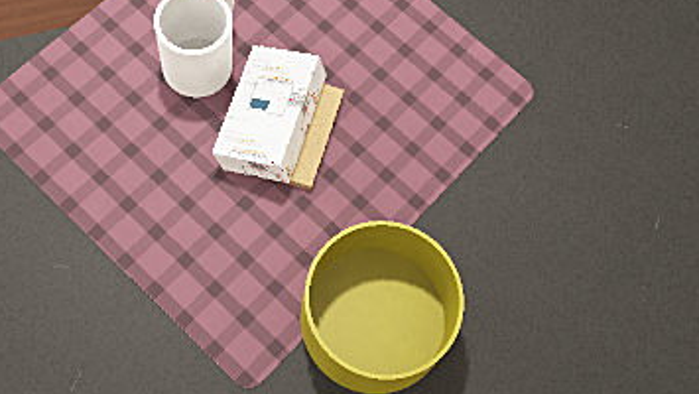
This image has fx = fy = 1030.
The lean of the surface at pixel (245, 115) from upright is 74°.
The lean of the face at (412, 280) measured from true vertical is 89°.
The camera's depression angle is 70°.
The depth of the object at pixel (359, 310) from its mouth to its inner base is 80 mm.
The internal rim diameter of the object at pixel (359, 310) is 142 mm.
